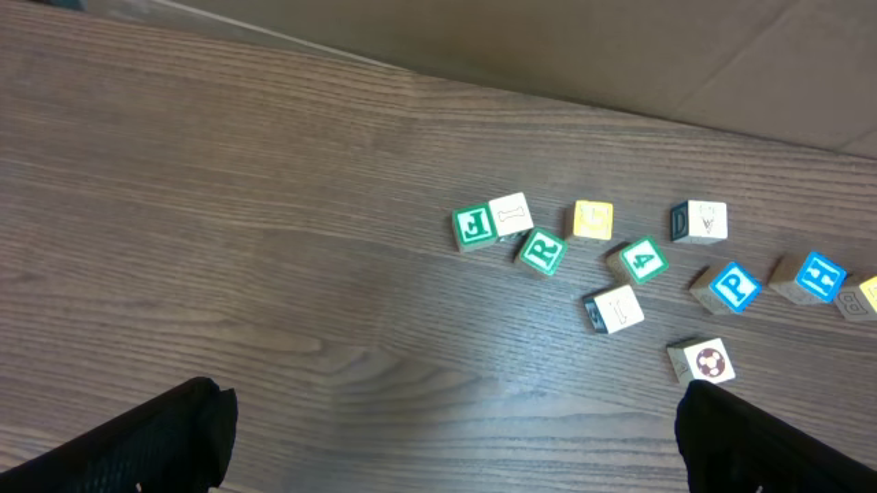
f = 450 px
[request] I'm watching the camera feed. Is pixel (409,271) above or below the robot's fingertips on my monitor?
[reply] above
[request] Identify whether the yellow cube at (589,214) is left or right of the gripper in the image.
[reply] right
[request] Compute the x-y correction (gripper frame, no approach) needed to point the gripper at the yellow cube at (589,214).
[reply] right by 120 mm and down by 61 mm
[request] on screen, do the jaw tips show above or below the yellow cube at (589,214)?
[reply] below
